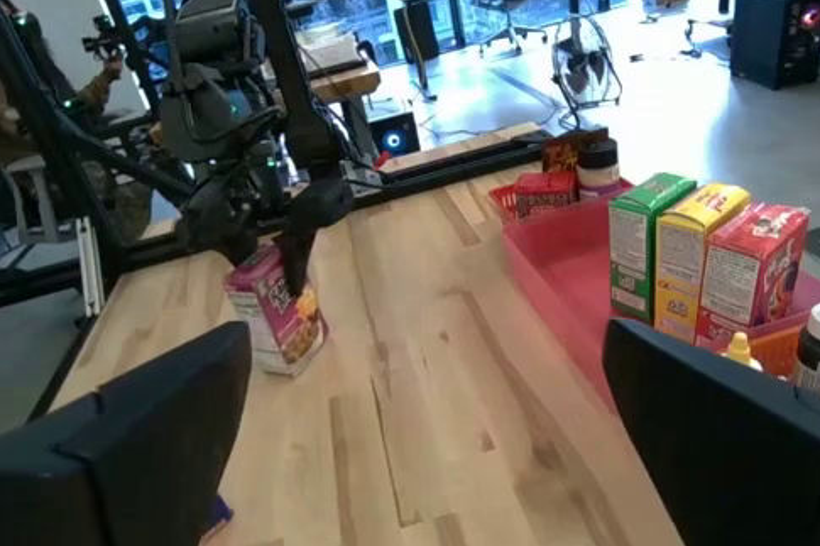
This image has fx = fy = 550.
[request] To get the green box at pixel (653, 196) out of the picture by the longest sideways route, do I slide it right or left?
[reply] Left
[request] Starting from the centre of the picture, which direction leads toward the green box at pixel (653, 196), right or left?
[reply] Right
